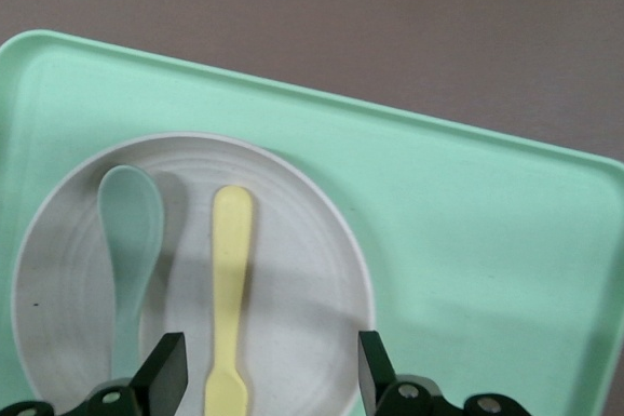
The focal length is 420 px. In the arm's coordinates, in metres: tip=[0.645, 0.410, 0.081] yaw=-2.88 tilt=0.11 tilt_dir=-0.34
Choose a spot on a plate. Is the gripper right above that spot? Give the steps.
Plate: at (297, 272)
Where the gripper would land: (292, 292)
Error right in the picture ≈ 0.003 m
Error up in the picture ≈ 0.012 m
Picture right, in the arm's axes = (cos(yaw), sin(yaw)) = (cos(-2.88), sin(-2.88)) = (-0.966, -0.259)
Picture up, in the arm's axes = (-sin(yaw), cos(yaw)) = (0.259, -0.966)
Move = error right · picture right + error up · picture up = 0.003 · (-0.966, -0.259) + 0.012 · (0.259, -0.966) = (0.000, -0.012) m
New position = tip + move = (0.645, 0.410) + (0.000, -0.012) = (0.645, 0.398) m
Distance to move = √(0.000² + (-0.012)²) = 0.012 m
Lined up (within 0.02 m)? 0.012 < 0.02, so yes
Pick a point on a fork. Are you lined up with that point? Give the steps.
Fork: at (230, 294)
Where the gripper would land: (292, 292)
Error right in the picture ≈ -0.035 m
Error up in the picture ≈ 0.000 m
Picture right, in the arm's axes = (cos(yaw), sin(yaw)) = (cos(-2.88), sin(-2.88)) = (-0.966, -0.259)
Picture up, in the arm's axes = (-sin(yaw), cos(yaw)) = (0.259, -0.966)
Move = error right · picture right + error up · picture up = -0.035 · (-0.966, -0.259) + 0.000 · (0.259, -0.966) = (0.034, 0.009) m
New position = tip + move = (0.645, 0.410) + (0.034, 0.009) = (0.679, 0.419) m
Distance to move = √(0.034² + 0.009²) = 0.035 m
Lined up (within 0.02 m)? 0.035 ≥ 0.02, so no
